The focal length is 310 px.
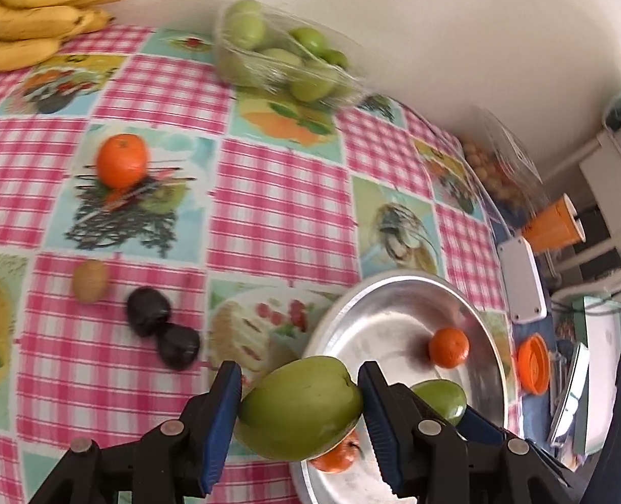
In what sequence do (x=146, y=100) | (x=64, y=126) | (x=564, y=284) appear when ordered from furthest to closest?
(x=564, y=284), (x=146, y=100), (x=64, y=126)

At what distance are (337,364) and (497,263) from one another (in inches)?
14.91

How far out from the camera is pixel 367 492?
179 millimetres

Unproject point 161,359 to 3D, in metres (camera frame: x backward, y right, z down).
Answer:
(-0.156, -0.085, 0.060)

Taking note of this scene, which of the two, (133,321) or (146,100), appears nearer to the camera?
(133,321)

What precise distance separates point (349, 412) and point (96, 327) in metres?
0.154

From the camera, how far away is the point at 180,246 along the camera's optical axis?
0.654 feet

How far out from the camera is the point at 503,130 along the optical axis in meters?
0.426

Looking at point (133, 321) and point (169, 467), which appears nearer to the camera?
point (169, 467)

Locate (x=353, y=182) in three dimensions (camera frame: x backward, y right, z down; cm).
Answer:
(-30.2, 4.3, -6.9)

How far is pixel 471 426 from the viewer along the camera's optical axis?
156mm

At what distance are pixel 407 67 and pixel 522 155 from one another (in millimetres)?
240

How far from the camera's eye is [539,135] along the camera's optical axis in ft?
1.554

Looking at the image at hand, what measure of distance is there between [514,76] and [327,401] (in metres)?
0.570

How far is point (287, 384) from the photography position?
0.098 meters

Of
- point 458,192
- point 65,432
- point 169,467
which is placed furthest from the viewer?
point 458,192

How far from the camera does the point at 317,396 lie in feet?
0.317

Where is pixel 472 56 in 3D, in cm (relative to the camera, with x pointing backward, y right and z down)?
(-36.6, 25.0, -31.2)

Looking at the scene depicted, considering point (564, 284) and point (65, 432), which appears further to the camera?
point (564, 284)

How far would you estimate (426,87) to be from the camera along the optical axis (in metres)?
0.421

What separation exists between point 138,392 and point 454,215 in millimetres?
383

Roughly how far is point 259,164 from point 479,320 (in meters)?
0.248

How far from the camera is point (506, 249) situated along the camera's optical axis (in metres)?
0.387
